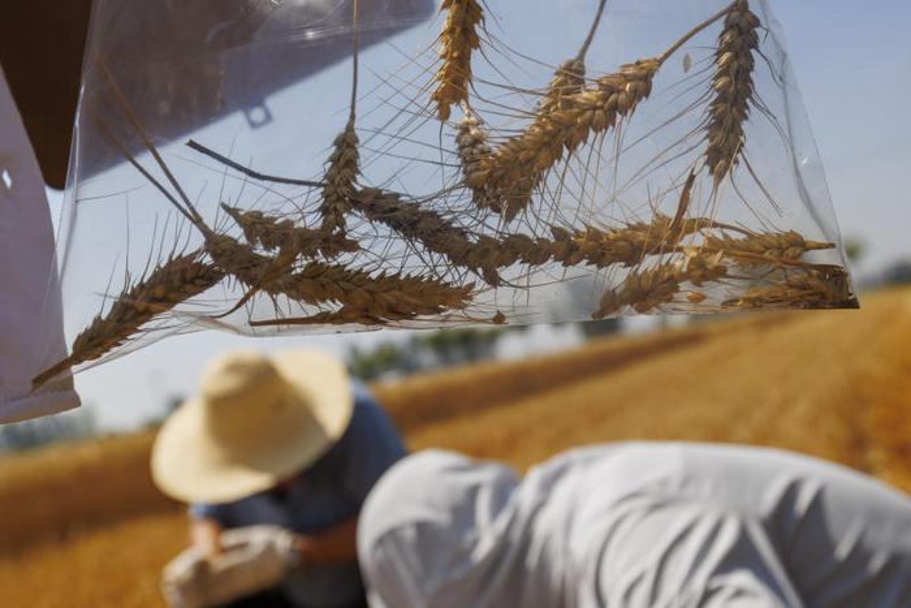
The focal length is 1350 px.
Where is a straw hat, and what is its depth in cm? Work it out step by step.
Position in the image: (251, 426)
Edge pixels: (155, 481), (345, 374)
Span in pixels = sqrt((345 - 155)**2 + (481 - 374)**2) = 218 px
True span ~ 38.0 cm
Depth = focal length * true span / span in pixels = 1350 * 38.0 / 218 = 235.3 cm
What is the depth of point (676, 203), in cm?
98.7
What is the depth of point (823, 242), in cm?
99.4
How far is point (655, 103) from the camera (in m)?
0.99
